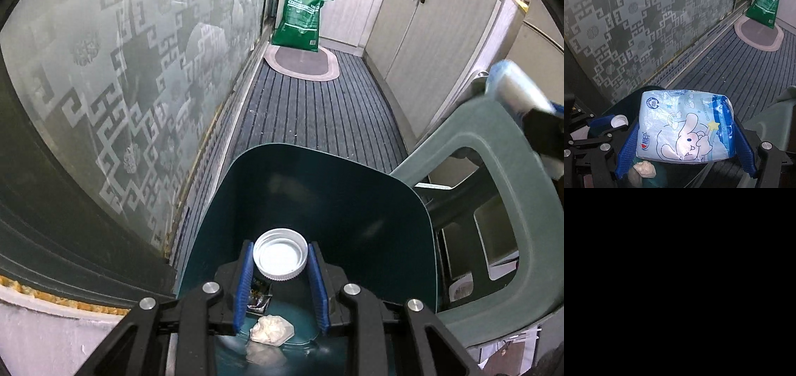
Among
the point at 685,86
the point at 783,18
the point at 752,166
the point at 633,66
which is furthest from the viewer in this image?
the point at 783,18

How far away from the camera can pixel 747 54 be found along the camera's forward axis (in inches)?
30.73

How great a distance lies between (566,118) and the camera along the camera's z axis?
0.106 metres

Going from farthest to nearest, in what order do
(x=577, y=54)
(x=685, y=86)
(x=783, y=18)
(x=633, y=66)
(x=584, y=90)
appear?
(x=783, y=18) → (x=685, y=86) → (x=633, y=66) → (x=584, y=90) → (x=577, y=54)

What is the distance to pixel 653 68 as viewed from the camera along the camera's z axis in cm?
49.5

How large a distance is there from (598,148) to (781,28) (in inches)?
56.37

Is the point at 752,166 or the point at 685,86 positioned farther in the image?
the point at 685,86

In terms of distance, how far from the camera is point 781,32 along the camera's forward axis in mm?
926

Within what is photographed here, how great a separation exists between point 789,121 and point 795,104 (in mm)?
24

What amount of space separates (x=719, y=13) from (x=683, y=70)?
1.221 feet

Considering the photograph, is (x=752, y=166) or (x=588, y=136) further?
(x=588, y=136)

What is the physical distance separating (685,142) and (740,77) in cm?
67.3

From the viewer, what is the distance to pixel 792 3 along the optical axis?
73.9 centimetres

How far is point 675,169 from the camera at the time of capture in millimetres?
466

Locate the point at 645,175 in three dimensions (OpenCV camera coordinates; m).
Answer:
(-0.121, 0.288, 0.443)

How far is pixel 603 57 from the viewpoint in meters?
0.298

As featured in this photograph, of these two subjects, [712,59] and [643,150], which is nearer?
[643,150]

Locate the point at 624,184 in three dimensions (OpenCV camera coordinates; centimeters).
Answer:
(-20.1, 33.3, 42.9)

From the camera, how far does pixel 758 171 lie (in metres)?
0.065

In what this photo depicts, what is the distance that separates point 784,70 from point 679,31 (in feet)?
2.241

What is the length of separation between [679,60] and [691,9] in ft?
0.715

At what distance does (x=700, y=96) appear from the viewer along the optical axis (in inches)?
4.71

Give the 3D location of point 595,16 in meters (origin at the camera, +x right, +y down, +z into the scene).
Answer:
(-0.167, -0.145, 0.218)
